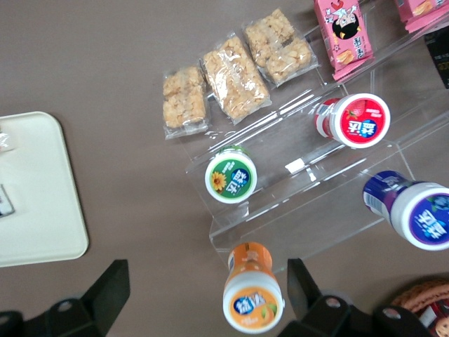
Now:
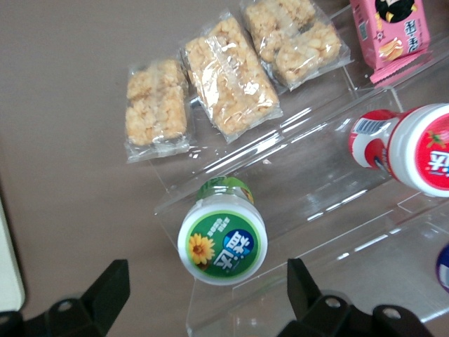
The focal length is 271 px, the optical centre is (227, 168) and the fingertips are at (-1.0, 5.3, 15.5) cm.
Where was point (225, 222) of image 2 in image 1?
[232, 164]
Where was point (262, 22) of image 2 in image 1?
[256, 39]
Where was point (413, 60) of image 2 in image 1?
[362, 63]
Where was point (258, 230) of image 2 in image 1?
[251, 169]
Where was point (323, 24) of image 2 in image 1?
[298, 40]
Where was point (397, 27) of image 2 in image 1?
[348, 41]
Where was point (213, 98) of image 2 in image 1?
[223, 93]
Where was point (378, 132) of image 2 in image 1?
[327, 112]
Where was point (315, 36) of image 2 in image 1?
[293, 49]
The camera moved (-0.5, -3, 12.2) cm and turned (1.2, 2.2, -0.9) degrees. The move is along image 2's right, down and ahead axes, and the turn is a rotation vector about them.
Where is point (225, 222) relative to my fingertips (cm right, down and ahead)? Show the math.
In image 1: (232, 164)
Lens distortion: small
Corrected for the turn = (232, 164) rotated by (-1.2, -2.2, 0.9) degrees = (222, 170)
Shift in y = 170 - 222 = -52 px
Pixels from centre = 170 - 168 = 2 px
Depth = (focal length × move down - pixels from centre × move ahead) / shift = (271 × (-3) - 2 × 12.2) / (-52) = (-813 - 24.4) / (-52) = -837.4 / (-52) = 16.1 cm
Right of the camera = (x - centre x) × depth / focal length = (225 - 227) × 16.1 / 271 = -0.1 cm
Down from the camera = (y - centre y) × depth / focal length = (222 - 168) × 16.1 / 271 = 3.2 cm
Offset = (right, down, depth) - fingertips = (-0.1, 3.2, 16.1) - (-1.0, 5.3, 15.5) = (0.9, -2.1, 0.6) cm
Between the fingers? no
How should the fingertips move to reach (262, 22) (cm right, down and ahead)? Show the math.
In image 1: (256, 39)
Lens distortion: small
Corrected for the turn = (256, 39) rotated by (-1.2, -2.2, 0.9) degrees = (247, 47)
Shift in y = 47 - 22 = 25 px
Pixels from centre = 47 - 168 = -121 px
Depth = (focal length × move down - pixels from centre × move ahead) / shift = (271 × (-3) - (-121) × 12.2) / 25 = (-813 - (-1476.2)) / 25 = 663.2 / 25 = 26.5 cm
Right of the camera ≈ 3.4 cm
Down from the camera ≈ -14.5 cm
Offset = (right, down, depth) - fingertips = (3.4, -14.5, 26.5) - (-1.0, 5.3, 15.5) = (4.4, -19.8, 11.0) cm
Between the fingers? no
